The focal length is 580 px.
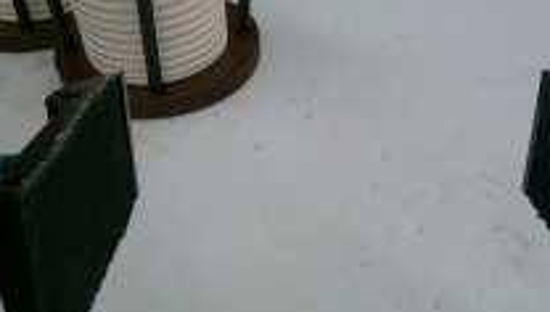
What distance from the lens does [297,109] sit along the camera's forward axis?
0.277m

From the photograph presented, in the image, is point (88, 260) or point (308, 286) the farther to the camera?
point (308, 286)

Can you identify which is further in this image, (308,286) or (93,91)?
(308,286)

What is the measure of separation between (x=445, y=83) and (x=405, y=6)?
0.081 meters

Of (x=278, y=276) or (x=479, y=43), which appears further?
(x=479, y=43)

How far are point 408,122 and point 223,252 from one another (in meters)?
0.110

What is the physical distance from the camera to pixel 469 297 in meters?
0.199

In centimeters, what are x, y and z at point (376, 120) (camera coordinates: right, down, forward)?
(4.8, -1.7, 27.0)

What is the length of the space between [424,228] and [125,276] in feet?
0.371

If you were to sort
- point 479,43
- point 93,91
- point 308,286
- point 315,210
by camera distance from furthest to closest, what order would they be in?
point 479,43 > point 315,210 > point 308,286 > point 93,91

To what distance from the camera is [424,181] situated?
0.240 meters

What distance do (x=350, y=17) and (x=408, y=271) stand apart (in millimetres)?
181

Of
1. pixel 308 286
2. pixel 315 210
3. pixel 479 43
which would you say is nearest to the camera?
pixel 308 286

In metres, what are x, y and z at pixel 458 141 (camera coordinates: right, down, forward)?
(0.083, -0.007, 0.257)

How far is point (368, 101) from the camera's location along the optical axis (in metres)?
0.280

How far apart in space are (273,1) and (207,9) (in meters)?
0.099

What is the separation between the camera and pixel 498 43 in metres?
0.315

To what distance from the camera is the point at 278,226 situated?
8.83 inches

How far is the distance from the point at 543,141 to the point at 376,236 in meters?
0.120

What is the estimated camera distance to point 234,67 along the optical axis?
0.934ft

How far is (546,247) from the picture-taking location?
214mm

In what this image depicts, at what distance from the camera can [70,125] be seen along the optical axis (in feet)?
0.284

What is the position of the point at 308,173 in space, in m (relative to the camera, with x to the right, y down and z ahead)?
(0.014, 0.007, 0.246)
